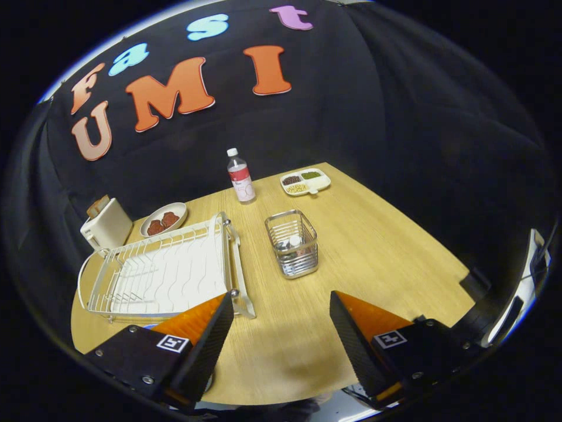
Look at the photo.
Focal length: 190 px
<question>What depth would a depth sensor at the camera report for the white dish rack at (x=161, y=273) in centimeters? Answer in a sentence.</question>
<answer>The estimated depth of the white dish rack at (x=161, y=273) from the camera is 37.3 cm.</answer>
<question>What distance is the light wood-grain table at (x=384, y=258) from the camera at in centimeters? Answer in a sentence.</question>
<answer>The light wood-grain table at (x=384, y=258) sits 31.1 cm from the camera.</answer>
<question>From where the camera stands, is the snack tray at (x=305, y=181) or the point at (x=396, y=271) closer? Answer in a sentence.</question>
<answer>The nearer to the camera, of the snack tray at (x=305, y=181) and the point at (x=396, y=271), is the point at (x=396, y=271).</answer>
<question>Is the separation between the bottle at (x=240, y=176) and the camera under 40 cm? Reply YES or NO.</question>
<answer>NO</answer>
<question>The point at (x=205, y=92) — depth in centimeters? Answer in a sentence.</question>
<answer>The distance between the lens and the point at (x=205, y=92) is 53.2 cm.</answer>
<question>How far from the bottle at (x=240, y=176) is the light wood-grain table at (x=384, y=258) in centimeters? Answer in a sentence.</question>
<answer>A string stretched from the light wood-grain table at (x=384, y=258) to the bottle at (x=240, y=176) would measure 43.9 cm.</answer>
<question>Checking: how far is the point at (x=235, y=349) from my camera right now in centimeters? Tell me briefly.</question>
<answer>The scene depth at the point at (x=235, y=349) is 20.2 cm.</answer>
